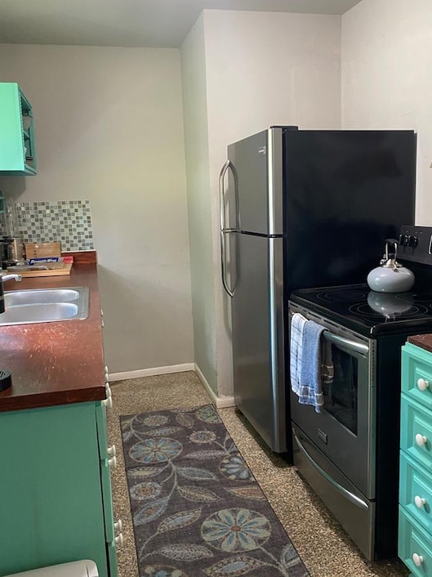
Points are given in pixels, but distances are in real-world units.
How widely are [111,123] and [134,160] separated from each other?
29 centimetres

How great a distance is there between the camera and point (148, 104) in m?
3.79

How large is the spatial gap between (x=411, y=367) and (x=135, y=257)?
2597 millimetres

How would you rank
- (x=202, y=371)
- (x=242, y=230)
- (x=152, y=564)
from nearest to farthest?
(x=152, y=564), (x=242, y=230), (x=202, y=371)

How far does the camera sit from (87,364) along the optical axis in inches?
58.7

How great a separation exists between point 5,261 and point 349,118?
2.39m

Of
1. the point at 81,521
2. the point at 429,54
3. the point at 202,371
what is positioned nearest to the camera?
the point at 81,521

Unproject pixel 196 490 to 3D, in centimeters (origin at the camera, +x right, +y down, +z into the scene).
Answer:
(-9, 94, 248)

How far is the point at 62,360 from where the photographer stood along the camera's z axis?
5.03 ft

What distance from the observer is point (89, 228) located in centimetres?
383

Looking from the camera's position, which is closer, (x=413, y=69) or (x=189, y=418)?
(x=413, y=69)

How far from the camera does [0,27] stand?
10.5 ft

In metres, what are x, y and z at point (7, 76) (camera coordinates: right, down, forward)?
(-1.39, -1.41, 3.56)

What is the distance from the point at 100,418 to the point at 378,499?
1.12 meters

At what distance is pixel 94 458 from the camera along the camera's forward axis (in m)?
1.32

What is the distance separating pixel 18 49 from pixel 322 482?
3260 mm

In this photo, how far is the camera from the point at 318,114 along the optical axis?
3272 mm

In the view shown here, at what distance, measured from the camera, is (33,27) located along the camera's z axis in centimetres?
321

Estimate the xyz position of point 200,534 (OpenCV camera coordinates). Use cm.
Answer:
(-6, 100, 217)

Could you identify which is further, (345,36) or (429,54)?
(345,36)

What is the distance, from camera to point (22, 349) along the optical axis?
1.69 m

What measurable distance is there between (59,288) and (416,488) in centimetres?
197
